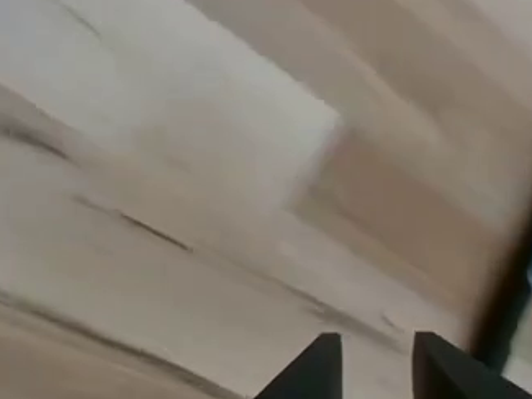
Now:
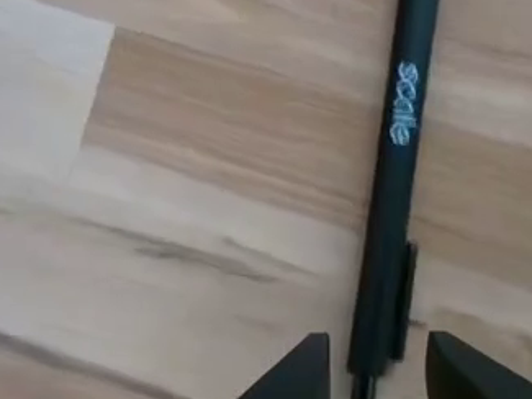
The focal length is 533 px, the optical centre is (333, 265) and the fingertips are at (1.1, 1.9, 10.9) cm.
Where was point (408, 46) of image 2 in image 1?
out of view
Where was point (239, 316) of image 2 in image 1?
[380, 380]
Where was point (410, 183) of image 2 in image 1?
[524, 310]
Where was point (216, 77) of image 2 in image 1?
[408, 186]
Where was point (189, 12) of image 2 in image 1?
[400, 123]
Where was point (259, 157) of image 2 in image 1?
[421, 257]
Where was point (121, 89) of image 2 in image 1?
[336, 175]
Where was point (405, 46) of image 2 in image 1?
out of view
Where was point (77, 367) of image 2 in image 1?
[231, 398]
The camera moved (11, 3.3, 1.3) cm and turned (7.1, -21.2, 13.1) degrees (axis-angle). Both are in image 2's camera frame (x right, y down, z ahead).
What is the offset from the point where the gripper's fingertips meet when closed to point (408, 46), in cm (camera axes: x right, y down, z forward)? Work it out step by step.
Same point in image 1: out of view, so can't triangulate
Estimated depth ~ 12.8 cm
Right of the camera = (x - centre x) * depth / focal length = (408 - 333) * 12.8 / 533 = 1.8 cm
Down from the camera = (y - centre y) * depth / focal length = (46 - 265) * 12.8 / 533 = -5.3 cm
Offset = (right, down, depth) - fingertips = (1.8, -5.3, 12.8) - (1.1, 1.9, 10.9) = (0.7, -7.2, 1.9) cm
Is that point where the fingertips would close? no
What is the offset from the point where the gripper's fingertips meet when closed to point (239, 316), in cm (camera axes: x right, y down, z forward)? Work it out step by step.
Same point in image 1: (380, 380)
Lens distortion: small
With the camera's turn undone = (380, 380) rotated by (-7.1, 21.2, -13.1) degrees = (639, 429)
Shift in x = 639 - 239 = 400 px
Pixels from centre = 639 - 333 = 306 px
Depth = (focal length * move right - pixels from centre * move ahead) / shift = (533 * 11 - 306 * 1.3) / 400 = (5863 - 397.8) / 400 = 5465.2 / 400 = 13.7 cm
Right of the camera = (x - centre x) * depth / focal length = (239 - 333) * 13.7 / 533 = -2.4 cm
Down from the camera = (y - centre y) * depth / focal length = (316 - 265) * 13.7 / 533 = 1.3 cm
Offset = (right, down, depth) - fingertips = (-2.4, 1.3, 13.7) - (1.1, 1.9, 10.9) = (-3.5, -0.6, 2.8) cm
Is that point where the fingertips would close? no
